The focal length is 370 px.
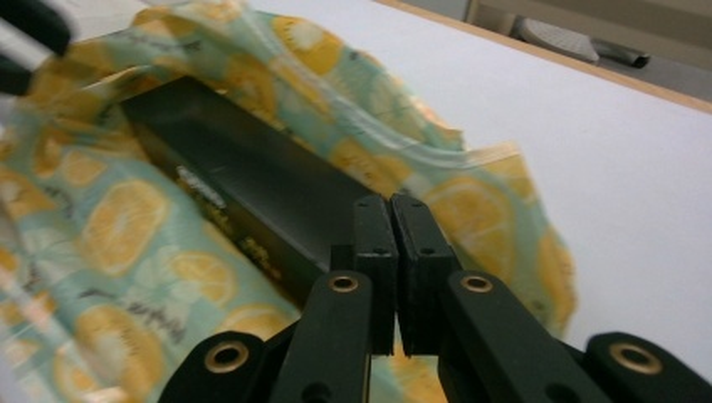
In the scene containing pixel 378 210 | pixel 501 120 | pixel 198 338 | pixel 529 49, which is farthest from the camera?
pixel 529 49

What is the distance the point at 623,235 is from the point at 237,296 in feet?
0.773

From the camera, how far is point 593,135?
0.304 meters

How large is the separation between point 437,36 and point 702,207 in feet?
0.988

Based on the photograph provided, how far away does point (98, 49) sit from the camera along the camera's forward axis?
195 millimetres

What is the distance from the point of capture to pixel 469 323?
6.2cm

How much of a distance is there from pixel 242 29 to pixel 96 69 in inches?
3.34

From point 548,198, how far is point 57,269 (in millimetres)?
278

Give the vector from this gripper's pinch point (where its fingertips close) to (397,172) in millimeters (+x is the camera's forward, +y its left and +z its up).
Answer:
(60, -11, 23)

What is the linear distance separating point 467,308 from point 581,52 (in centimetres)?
190.3

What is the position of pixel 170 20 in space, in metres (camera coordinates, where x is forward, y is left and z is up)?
(0.204, 0.104, 0.102)

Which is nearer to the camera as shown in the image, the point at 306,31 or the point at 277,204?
the point at 277,204

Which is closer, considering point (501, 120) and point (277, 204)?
point (277, 204)

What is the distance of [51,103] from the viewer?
0.200m

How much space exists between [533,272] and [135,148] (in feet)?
0.704

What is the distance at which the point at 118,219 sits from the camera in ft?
0.563

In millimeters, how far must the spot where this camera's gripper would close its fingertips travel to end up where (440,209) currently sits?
53

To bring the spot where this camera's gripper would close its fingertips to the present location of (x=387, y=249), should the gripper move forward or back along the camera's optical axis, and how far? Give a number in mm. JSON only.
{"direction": "back", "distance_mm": 33}

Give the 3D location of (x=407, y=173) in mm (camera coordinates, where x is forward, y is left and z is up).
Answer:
(169, -24, 13)

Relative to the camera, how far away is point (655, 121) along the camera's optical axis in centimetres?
32.4

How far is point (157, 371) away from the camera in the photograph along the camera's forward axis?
126 millimetres

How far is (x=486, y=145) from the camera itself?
285 mm

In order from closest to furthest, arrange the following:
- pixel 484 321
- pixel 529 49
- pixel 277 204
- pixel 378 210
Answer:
1. pixel 484 321
2. pixel 378 210
3. pixel 277 204
4. pixel 529 49

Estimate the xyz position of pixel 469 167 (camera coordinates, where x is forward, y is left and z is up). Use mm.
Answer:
(146, -46, 14)

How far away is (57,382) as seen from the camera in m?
0.155

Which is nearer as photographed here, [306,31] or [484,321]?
[484,321]

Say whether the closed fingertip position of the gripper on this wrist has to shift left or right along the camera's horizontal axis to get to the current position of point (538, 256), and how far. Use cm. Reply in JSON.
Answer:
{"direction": "right", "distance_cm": 5.9}
